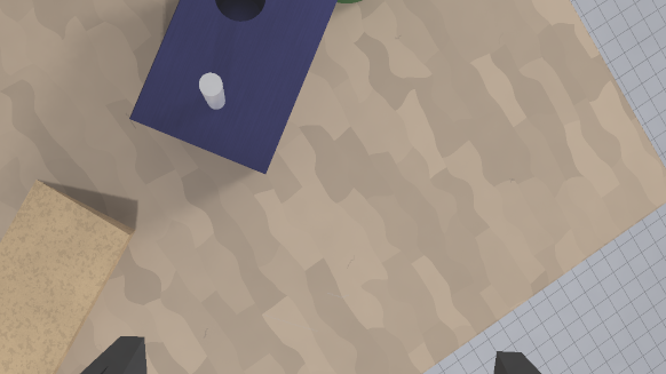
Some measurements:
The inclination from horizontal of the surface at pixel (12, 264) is 17°.
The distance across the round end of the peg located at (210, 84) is 0.3 inches.
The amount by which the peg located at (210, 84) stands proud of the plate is 2.2 inches.
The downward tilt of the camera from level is 80°.
